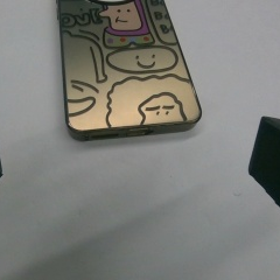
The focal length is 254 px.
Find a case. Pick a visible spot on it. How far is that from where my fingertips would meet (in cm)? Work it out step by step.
Where the fingertips would meet: at (124, 129), depth: about 10.8 cm
Case: at (130, 82), depth: about 15.5 cm
Forward = object depth - fingertip depth = 15.5 - 10.8 = 4.7 cm
Right of the fingertips: about 0.5 cm
Down from the fingertips: about -3.1 cm
Total distance = sqrt(forward^2 + right^2 + down^2) = sqrt(4.7^2 + 0.5^2 + (-3.1)^2) = 5.7 cm
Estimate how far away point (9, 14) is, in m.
0.190
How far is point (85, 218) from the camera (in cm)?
12.7
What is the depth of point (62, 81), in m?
0.166
